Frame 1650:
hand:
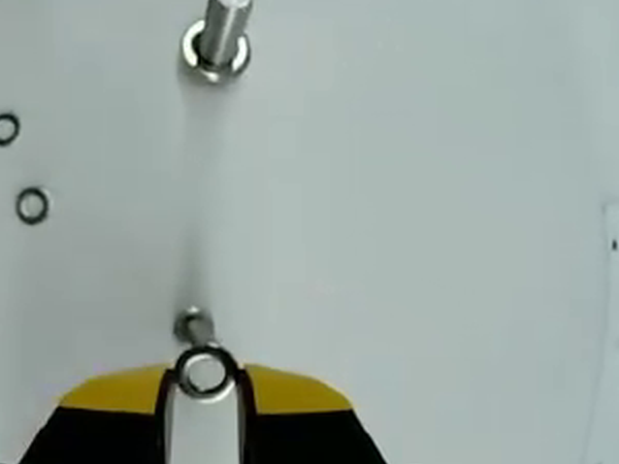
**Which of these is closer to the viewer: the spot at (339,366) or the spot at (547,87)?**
The spot at (339,366)

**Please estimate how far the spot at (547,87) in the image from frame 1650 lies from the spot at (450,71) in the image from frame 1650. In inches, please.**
About 4.6 inches

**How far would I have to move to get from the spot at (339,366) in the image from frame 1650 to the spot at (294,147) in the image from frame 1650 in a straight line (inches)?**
About 4.8 inches

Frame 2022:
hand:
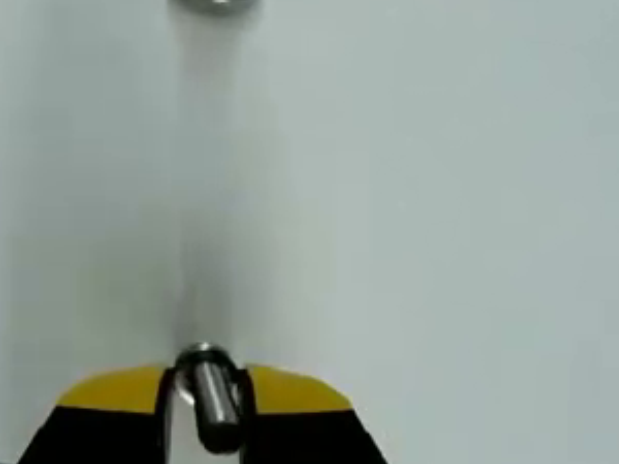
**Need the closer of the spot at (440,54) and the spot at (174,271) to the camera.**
The spot at (174,271)

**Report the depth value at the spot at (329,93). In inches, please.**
About 6.2 inches

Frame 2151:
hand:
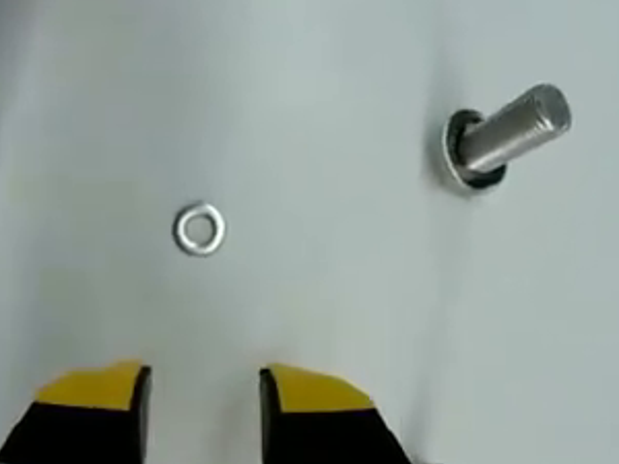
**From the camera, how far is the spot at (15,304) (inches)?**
About 5.4 inches

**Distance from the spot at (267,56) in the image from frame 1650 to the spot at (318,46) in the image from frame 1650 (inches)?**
About 1.4 inches

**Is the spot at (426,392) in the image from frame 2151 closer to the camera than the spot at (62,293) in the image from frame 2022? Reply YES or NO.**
NO

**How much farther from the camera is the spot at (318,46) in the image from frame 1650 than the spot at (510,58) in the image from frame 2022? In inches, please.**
2.2 inches

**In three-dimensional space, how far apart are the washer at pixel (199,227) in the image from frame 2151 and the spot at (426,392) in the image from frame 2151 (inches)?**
About 4.7 inches

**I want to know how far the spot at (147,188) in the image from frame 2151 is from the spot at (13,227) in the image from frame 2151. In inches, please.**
About 2.2 inches

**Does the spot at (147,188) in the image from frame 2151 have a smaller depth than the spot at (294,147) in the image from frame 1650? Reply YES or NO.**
YES

